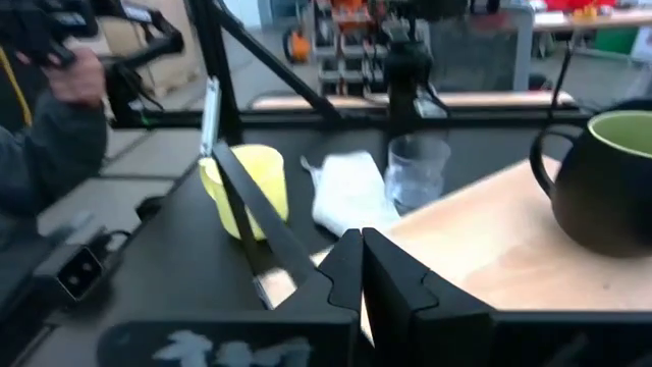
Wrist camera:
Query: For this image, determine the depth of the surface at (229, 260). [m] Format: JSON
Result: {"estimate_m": 0.375}
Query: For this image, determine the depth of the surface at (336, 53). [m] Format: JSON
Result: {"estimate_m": 2.042}
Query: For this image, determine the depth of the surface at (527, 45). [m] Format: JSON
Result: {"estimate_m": 1.022}
